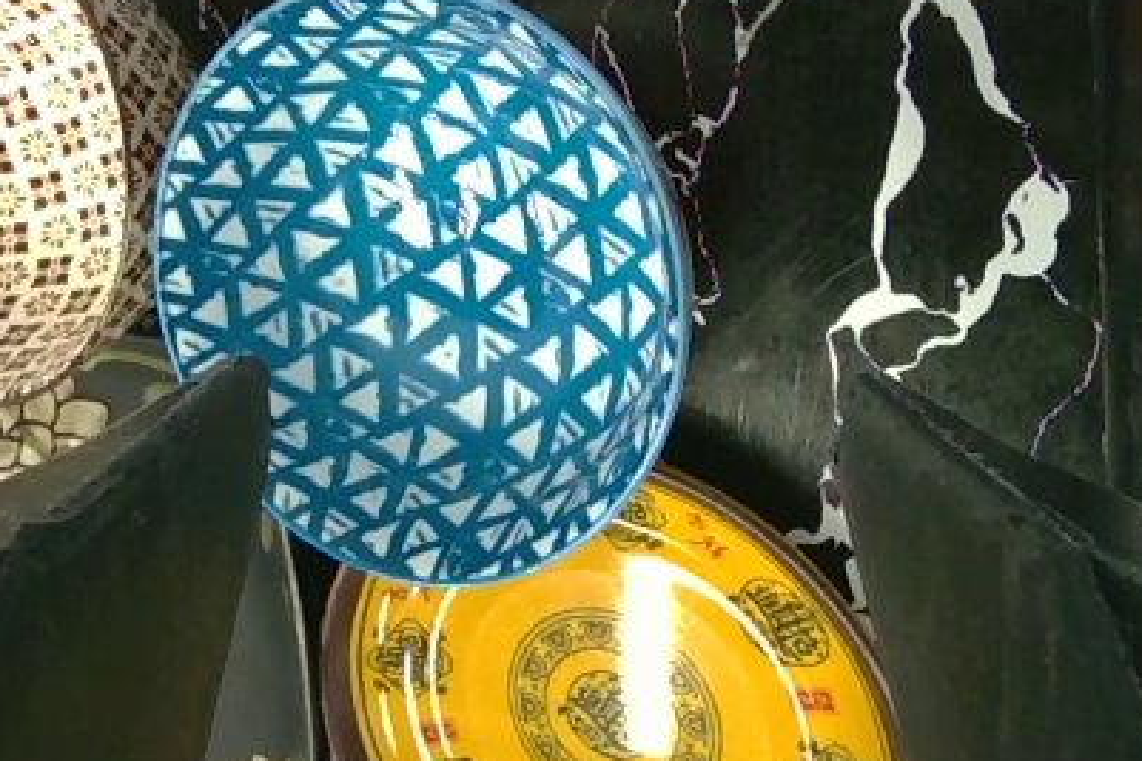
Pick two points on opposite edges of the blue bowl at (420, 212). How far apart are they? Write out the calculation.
Physical size ~ 11.5 cm
Edges: (254, 21), (598, 528)
Apparent size = sqrt((598 - 254)**2 + (528 - 21)**2) = 613 px
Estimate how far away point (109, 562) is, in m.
0.098
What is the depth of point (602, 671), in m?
0.268
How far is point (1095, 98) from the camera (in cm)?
20.8
